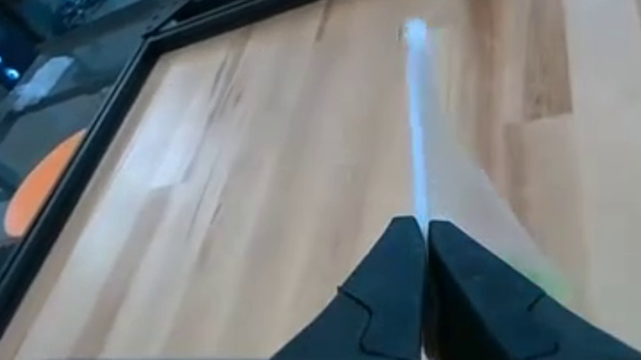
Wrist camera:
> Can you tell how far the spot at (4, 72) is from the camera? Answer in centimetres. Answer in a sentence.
In camera coordinates, the spot at (4, 72) has a depth of 340.6 cm.
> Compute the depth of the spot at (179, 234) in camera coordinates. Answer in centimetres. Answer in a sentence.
Seen from the camera, the spot at (179, 234) lies at a depth of 45.4 cm.
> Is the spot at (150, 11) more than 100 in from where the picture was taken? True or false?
False.
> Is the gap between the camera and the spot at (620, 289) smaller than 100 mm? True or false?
False.
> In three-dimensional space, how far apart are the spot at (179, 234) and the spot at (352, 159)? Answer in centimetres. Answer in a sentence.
A straight line from the spot at (179, 234) to the spot at (352, 159) would be 14.9 cm long.
